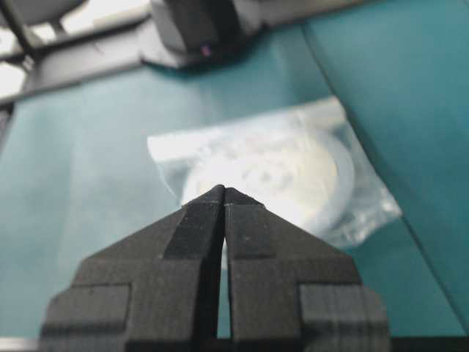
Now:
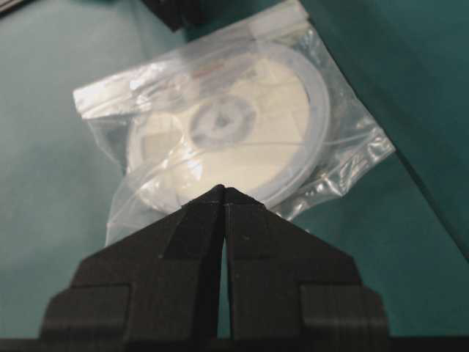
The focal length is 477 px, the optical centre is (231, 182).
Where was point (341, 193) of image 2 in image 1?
[356, 245]
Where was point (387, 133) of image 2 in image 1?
[396, 205]
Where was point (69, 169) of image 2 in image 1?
[134, 195]
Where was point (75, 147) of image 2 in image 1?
[142, 180]
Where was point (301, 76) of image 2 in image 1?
[334, 153]
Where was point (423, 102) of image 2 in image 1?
[427, 186]
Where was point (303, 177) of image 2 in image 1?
[327, 230]
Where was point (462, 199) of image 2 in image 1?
[449, 260]
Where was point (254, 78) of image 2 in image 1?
[296, 149]
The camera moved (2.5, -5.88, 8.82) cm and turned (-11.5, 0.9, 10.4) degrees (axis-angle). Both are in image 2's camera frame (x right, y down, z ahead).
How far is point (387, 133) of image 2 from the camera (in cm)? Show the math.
In image 1: (396, 205)
Lens distortion: small
With the camera's turn undone = (396, 205) rotated by (11.5, -0.9, -10.4) degrees = (383, 79)
Shift in y = 79 - 133 = -54 px
Pixels from centre = 79 - 182 = -103 px
Depth = (focal length * move down - pixels from centre * move ahead) / shift = (477 * (-5.88) - (-103) * 8.82) / (-54) = (-2804.76 - (-908.46)) / (-54) = -1896.3 / (-54) = 35.1 cm
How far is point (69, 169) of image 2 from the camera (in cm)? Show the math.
In image 1: (134, 195)
Lens distortion: small
With the camera's turn undone = (134, 195) rotated by (11.5, -0.9, -10.4) degrees = (120, 117)
Shift in y = 117 - 169 = -52 px
Pixels from centre = 117 - 182 = -65 px
Depth = (focal length * move down - pixels from centre * move ahead) / shift = (477 * (-5.88) - (-65) * 8.82) / (-52) = (-2804.76 - (-573.3)) / (-52) = -2231.46 / (-52) = 42.9 cm
